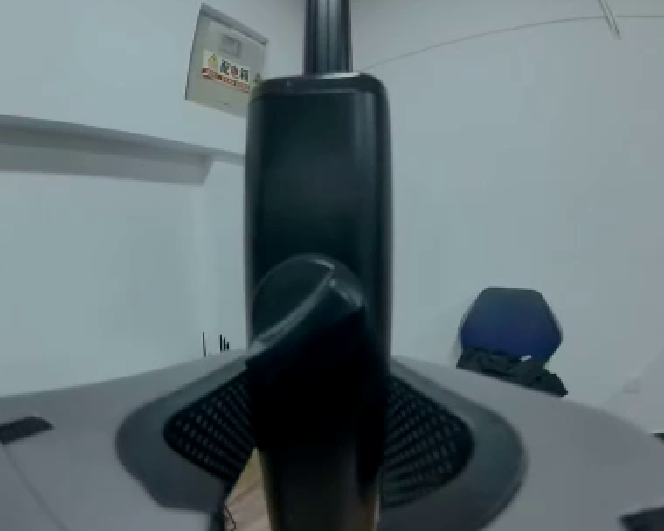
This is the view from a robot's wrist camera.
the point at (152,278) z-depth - 1.087 m.
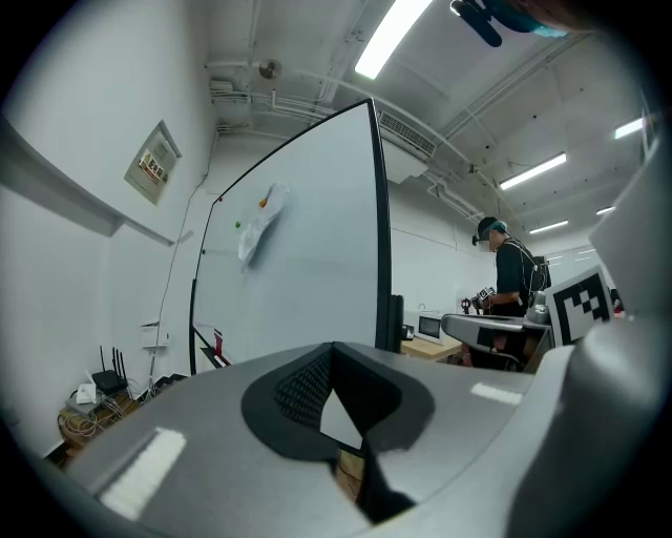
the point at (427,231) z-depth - 2.639 m.
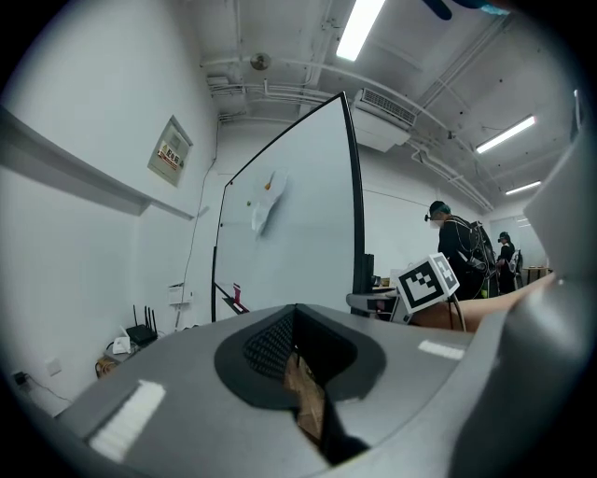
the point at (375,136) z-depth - 1.735 m.
